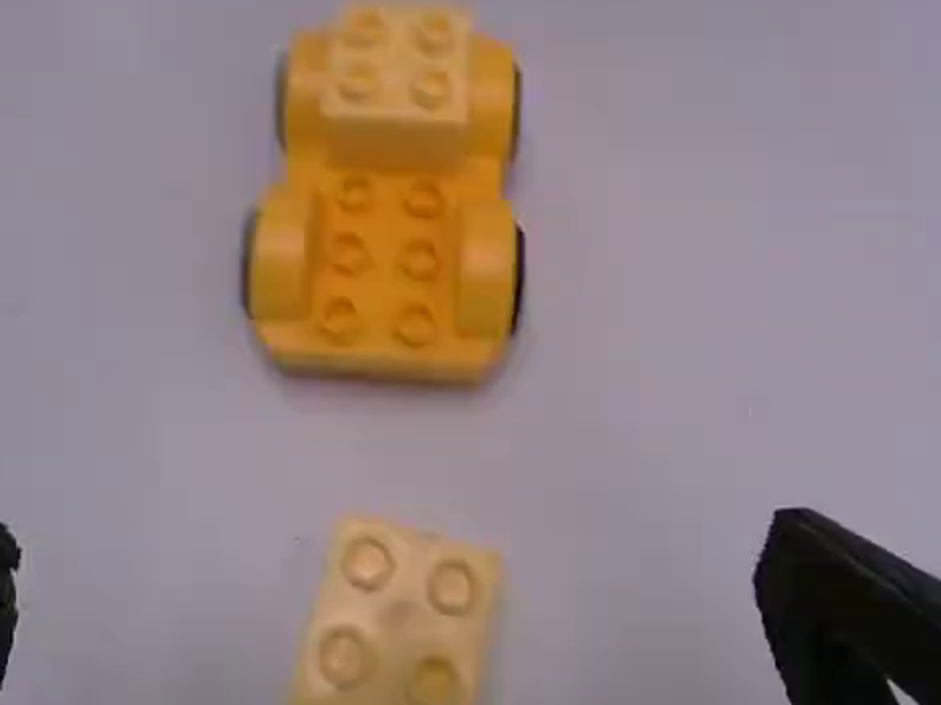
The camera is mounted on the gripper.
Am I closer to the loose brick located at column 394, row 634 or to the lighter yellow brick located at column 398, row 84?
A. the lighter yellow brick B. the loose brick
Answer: B
